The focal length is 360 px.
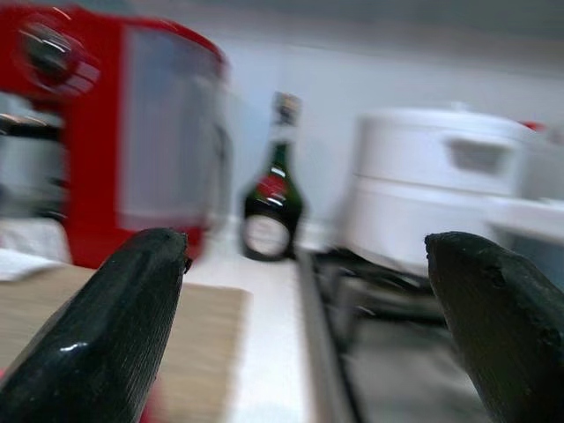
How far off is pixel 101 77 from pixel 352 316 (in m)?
0.33

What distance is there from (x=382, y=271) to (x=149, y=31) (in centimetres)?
35.1

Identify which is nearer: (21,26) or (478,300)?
(478,300)

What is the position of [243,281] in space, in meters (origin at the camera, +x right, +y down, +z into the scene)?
(-0.046, 0.089, 0.426)

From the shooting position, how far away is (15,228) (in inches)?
15.28

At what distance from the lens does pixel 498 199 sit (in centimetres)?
35.3

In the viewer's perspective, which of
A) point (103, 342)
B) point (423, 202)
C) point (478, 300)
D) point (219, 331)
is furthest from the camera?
point (423, 202)

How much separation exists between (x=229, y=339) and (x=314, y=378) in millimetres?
79

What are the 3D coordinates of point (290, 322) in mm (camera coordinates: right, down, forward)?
(8, 109, 336)

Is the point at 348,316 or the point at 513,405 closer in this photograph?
the point at 513,405

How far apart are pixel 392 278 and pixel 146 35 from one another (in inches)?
14.23

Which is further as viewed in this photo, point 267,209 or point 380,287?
point 267,209

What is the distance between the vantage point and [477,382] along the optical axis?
3.10 inches

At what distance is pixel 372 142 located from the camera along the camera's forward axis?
408mm

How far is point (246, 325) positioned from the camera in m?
0.32

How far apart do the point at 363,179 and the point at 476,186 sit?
0.12m

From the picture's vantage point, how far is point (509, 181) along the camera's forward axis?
0.35 metres

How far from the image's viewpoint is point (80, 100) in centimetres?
37.0

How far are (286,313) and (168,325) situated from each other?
10.98 inches

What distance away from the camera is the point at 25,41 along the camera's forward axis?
350 mm

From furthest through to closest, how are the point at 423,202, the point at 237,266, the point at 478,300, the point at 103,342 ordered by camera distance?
the point at 237,266
the point at 423,202
the point at 478,300
the point at 103,342

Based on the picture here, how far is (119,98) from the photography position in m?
0.37

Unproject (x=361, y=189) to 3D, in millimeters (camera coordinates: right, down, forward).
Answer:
(93, -20, 417)
